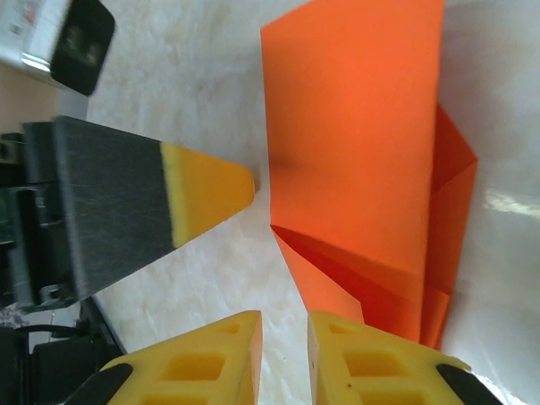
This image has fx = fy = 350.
In the plane normal to the approach direction, the tool must move to align with the paper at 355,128 by 28 mm to the right and 35 mm up.
The approach depth from the fingertips to the paper is about 68 mm.
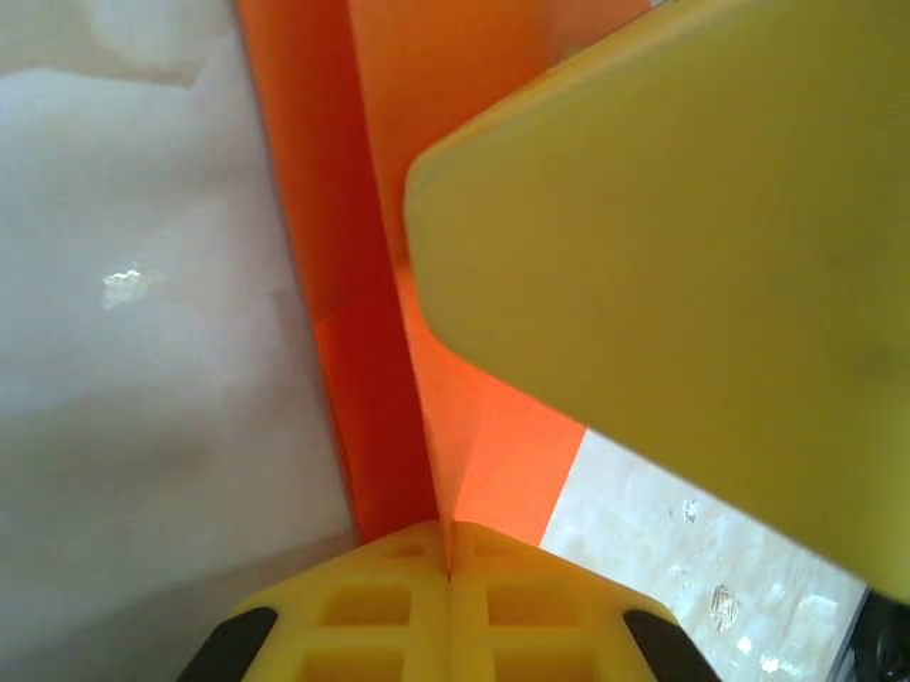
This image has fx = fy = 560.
In the plane normal to the approach direction, the tool must move to align with the orange paper at 384,284 by 10 mm to the left and 43 mm up.
The approach depth from the fingertips to the orange paper at 384,284 is about 12 mm.
